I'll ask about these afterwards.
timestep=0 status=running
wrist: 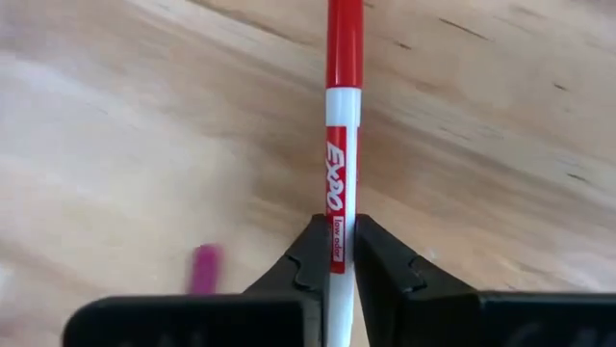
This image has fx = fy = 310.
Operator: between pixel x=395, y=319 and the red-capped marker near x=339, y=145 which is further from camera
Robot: the red-capped marker near x=339, y=145
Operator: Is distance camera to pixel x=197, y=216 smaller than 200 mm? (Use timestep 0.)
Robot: yes
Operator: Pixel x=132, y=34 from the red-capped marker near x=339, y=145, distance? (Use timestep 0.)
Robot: 93 mm
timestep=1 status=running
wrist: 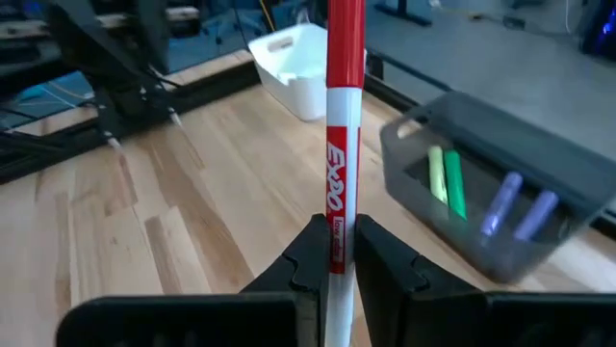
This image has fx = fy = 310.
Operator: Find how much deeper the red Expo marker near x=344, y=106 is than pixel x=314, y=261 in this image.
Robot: 25 mm
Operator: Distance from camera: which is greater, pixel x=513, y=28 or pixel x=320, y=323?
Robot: pixel x=513, y=28
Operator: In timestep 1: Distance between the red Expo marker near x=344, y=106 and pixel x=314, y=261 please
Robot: 49 mm
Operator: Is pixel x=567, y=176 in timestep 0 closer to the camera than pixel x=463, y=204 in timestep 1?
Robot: yes
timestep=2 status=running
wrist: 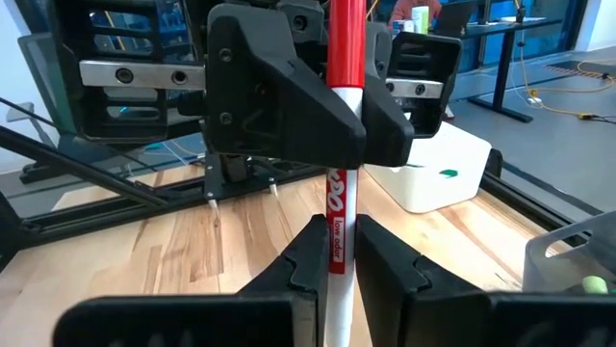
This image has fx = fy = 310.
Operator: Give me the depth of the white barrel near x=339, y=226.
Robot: 98 mm
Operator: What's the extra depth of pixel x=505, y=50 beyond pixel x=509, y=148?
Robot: 428 mm
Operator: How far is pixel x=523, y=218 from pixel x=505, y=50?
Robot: 2947 mm
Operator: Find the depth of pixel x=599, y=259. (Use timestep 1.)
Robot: 301 mm
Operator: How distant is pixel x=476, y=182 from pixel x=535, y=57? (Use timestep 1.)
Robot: 2522 mm
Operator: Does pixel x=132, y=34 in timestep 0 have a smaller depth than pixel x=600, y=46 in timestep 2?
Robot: yes
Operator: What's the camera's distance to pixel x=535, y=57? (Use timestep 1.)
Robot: 2276 mm
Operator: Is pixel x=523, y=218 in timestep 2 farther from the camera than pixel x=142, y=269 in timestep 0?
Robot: yes
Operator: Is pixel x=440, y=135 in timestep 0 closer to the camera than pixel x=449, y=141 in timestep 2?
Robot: yes
